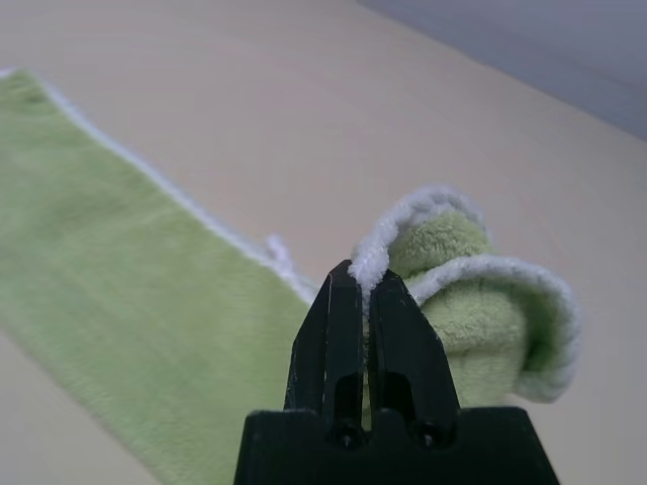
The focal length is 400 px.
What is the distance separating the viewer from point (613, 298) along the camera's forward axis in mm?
334

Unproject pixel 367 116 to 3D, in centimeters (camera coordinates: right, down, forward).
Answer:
(5.2, -15.5, 46.6)

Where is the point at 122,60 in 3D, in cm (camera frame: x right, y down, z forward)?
(-19.9, -18.8, 38.9)

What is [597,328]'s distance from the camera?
296 millimetres

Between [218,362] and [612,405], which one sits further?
[612,405]

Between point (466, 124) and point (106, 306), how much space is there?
522 mm

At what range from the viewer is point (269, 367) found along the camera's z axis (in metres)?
0.19

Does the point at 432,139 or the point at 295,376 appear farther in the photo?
the point at 432,139

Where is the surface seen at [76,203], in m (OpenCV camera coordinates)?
(-0.141, -0.026, 0.225)

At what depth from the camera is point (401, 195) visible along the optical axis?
35.3 centimetres

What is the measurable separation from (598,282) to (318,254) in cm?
25.8

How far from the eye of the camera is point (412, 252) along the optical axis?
13.7 cm

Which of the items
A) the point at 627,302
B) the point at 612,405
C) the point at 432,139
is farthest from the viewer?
the point at 432,139

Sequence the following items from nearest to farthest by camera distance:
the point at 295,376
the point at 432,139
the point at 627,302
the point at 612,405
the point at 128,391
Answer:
the point at 295,376 → the point at 128,391 → the point at 612,405 → the point at 627,302 → the point at 432,139

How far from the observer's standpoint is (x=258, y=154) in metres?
0.33

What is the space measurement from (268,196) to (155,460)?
7.34 inches

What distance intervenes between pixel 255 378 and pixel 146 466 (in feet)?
0.17

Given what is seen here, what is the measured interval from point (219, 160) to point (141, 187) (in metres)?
0.07

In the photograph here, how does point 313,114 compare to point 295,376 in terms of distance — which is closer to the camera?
point 295,376

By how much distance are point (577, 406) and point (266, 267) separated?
198 mm

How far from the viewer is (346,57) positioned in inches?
24.63

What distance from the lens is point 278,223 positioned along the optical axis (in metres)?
0.27

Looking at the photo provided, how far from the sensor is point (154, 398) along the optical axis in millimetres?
162
